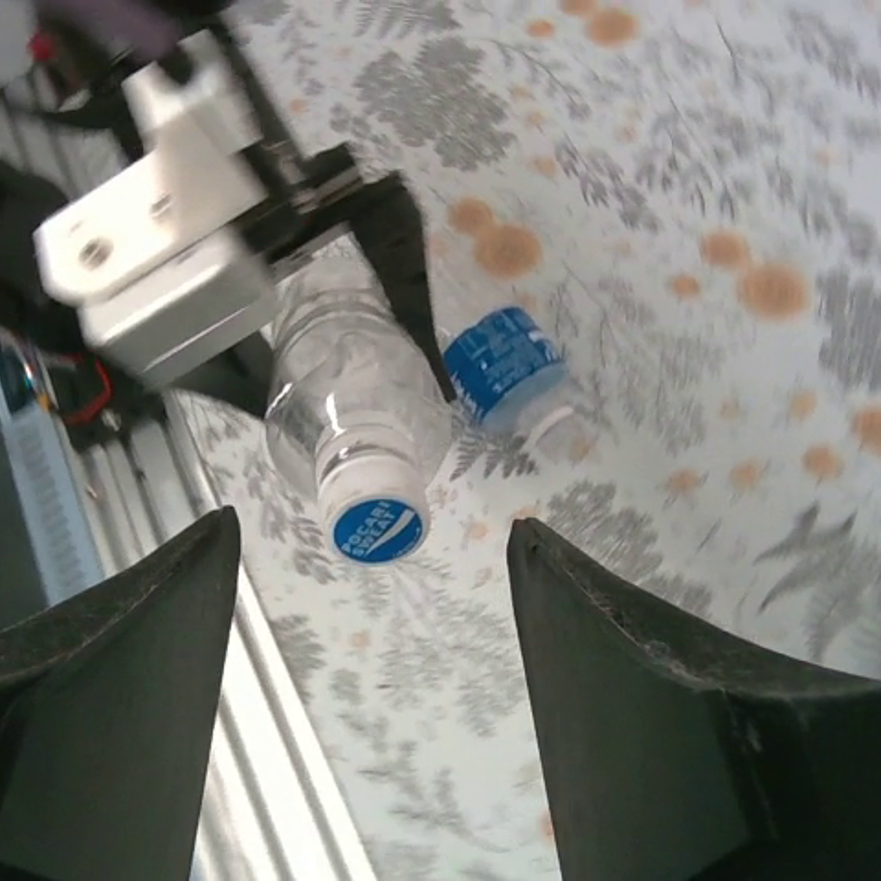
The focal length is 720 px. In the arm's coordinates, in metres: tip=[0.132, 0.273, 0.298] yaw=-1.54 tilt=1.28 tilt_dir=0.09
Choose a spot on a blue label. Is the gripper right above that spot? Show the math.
Blue label: pixel (501, 353)
Where the gripper would land: (473, 668)
Gap right in the image: about 0.027 m
Gap up in the image: about 0.165 m
Image right, in the arm's axes = (cos(yaw), sin(yaw)) = (cos(-1.54), sin(-1.54)) = (0.031, -1.000)
Image up, in the arm's axes = (-sin(yaw), cos(yaw)) = (1.000, 0.031)
Move = gap right * image right + gap up * image up = 0.027 * (0.031, -1.000) + 0.165 * (1.000, 0.031) = (0.166, -0.022) m
Target = tip + move = (0.132, 0.273) + (0.166, -0.022) = (0.298, 0.251) m
Length of the move = sqrt(0.166^2 + (-0.022)^2) = 0.167 m
Lined up (within 0.02 m)? 0.167 >= 0.02, so no
